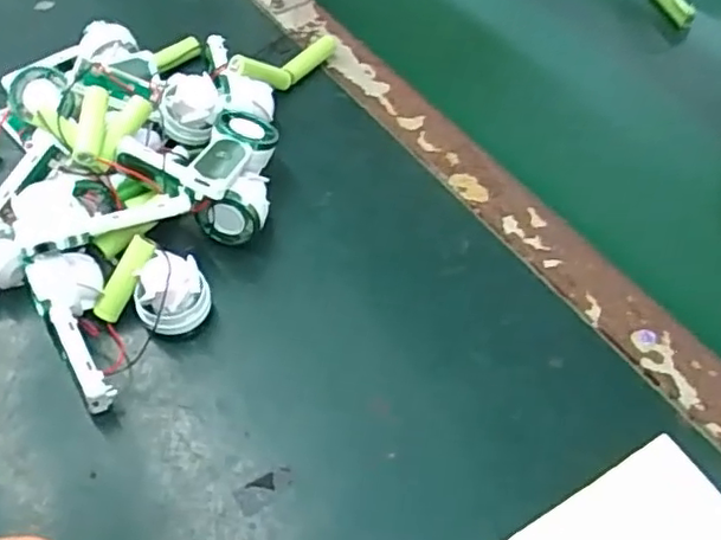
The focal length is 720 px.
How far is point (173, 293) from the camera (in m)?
0.376
